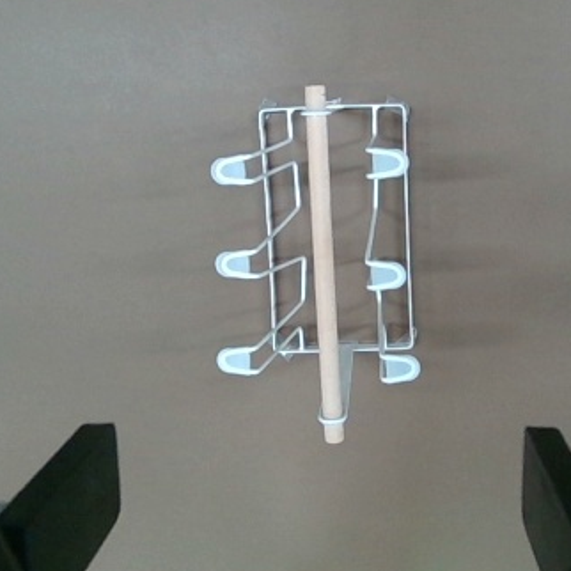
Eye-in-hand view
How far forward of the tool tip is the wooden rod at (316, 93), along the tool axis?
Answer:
29.6 centimeters from the fingertips.
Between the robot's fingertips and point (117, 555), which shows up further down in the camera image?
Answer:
Point (117, 555) is further down in the camera image.
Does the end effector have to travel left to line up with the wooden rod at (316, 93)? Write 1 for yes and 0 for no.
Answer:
1
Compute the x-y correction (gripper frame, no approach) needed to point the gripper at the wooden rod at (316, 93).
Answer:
Move the gripper 2.1 centimeters to the left and 11.2 centimeters up.
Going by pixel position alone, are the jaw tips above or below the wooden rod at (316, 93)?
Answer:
The jaw tips appear below the wooden rod at (316, 93) in the image.
